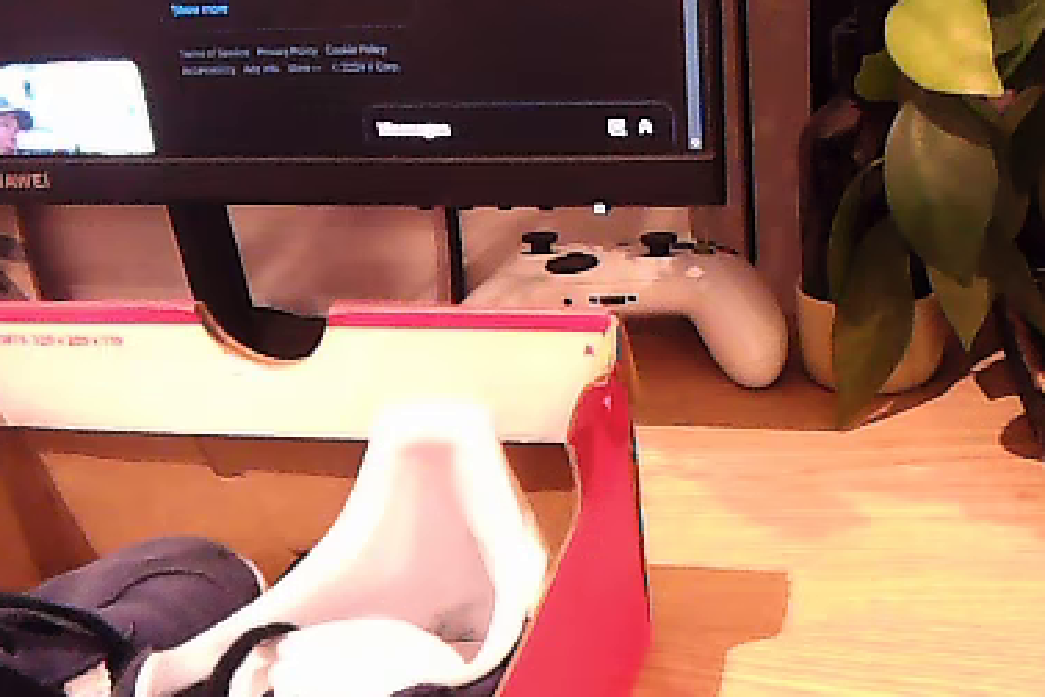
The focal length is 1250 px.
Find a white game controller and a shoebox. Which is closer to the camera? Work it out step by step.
White game controller: pixel (653, 277), depth: about 58.5 cm
Shoebox: pixel (4, 443), depth: about 39.5 cm
Comparison: 39.5 < 58.5
Answer: shoebox
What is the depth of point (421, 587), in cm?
32.6
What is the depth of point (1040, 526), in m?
0.46
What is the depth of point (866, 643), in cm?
40.2
